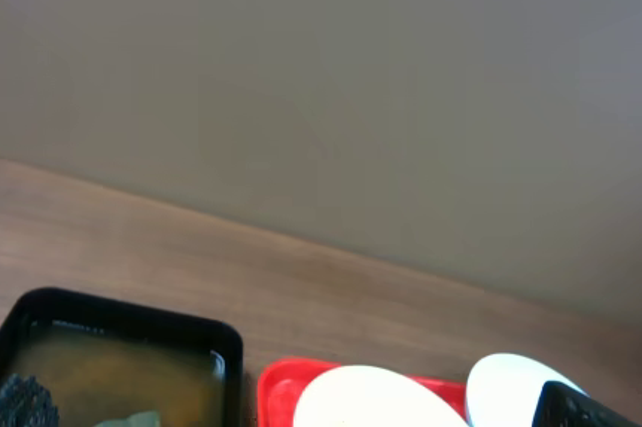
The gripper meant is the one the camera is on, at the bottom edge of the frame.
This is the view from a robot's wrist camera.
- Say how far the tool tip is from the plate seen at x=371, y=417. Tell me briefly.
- Around 15.0 inches, I'd say.
